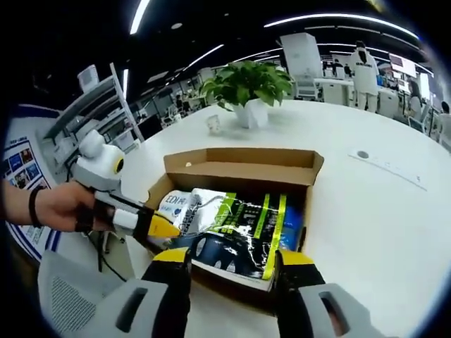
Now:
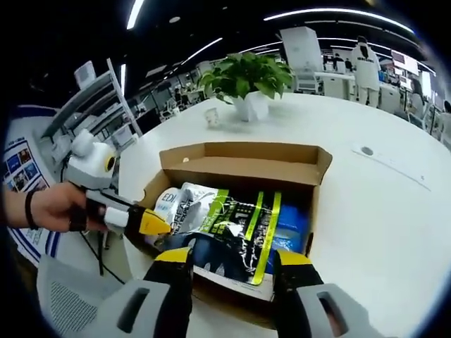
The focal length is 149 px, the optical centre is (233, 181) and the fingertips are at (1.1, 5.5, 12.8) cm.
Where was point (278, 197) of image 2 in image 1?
[283, 199]
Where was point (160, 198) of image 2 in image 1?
[164, 199]
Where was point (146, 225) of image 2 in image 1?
[155, 228]
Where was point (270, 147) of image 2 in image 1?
[269, 153]
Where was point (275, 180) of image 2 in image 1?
[272, 182]
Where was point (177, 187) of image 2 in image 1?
[180, 190]
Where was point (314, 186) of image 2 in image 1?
[307, 186]
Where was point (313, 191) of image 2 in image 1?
[306, 191]
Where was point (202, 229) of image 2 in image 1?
[212, 229]
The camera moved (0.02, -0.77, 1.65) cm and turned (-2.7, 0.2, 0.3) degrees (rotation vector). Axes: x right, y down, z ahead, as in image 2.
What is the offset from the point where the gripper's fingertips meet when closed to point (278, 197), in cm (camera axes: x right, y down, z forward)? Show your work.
Match in image 1: (283, 199)
Lens distortion: small
Corrected for the turn = (283, 199) rotated by (2.7, -0.2, -0.3) degrees = (282, 192)
Parallax in y = 192 − 197 = -5 px, too small to triangulate
Depth by eye ≈ 18.6 cm
Right of the camera ≈ 5.9 cm
Down from the camera ≈ 2.1 cm
From the fingertips = (right, down, depth) − fingertips = (5.9, 2.1, 18.6) − (1.1, 5.5, 12.8) = (4.8, -3.4, 5.8) cm
Between the fingers? no
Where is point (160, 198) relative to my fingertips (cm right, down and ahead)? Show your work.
Match in image 1: (164, 199)
Lens distortion: small
Corrected for the turn = (164, 199) rotated by (2.7, -0.2, -0.3) degrees = (164, 192)
Parallax in y = 192 − 198 = -6 px, too small to triangulate
Depth by eye ≈ 27.2 cm
Right of the camera ≈ -14.6 cm
Down from the camera ≈ 3.3 cm
From the fingertips = (right, down, depth) − fingertips = (-14.6, 3.3, 27.2) − (1.1, 5.5, 12.8) = (-15.7, -2.2, 14.4) cm
Between the fingers? no
